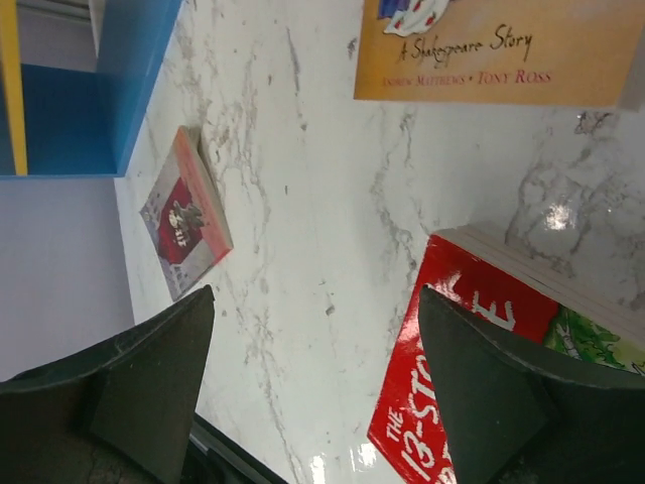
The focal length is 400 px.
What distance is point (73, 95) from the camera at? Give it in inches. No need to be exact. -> approx. 25 in
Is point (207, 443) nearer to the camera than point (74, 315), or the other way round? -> point (207, 443)
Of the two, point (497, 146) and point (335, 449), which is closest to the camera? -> point (497, 146)
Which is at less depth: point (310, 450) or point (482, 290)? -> point (482, 290)
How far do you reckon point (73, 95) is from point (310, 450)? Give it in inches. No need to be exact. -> approx. 26 in
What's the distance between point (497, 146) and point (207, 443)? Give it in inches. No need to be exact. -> approx. 19 in
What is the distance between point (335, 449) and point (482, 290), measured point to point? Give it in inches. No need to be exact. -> approx. 7 in
